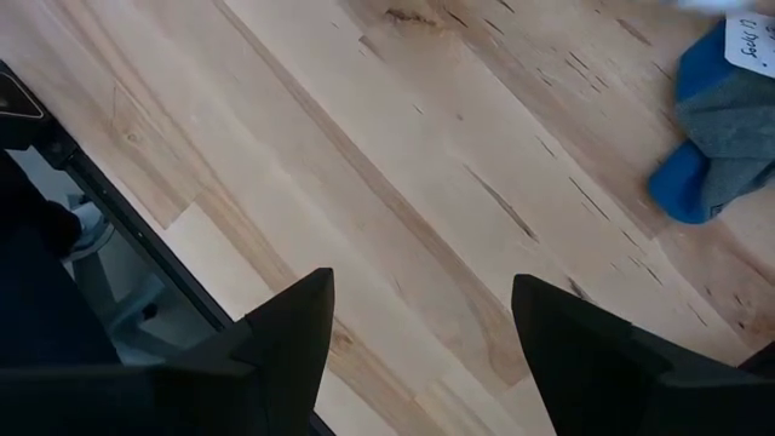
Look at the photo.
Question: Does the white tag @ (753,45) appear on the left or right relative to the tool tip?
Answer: Right

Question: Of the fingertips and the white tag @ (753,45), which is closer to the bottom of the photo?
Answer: The fingertips

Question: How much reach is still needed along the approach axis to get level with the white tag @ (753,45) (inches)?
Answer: 4.5in

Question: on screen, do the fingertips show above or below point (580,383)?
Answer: Above

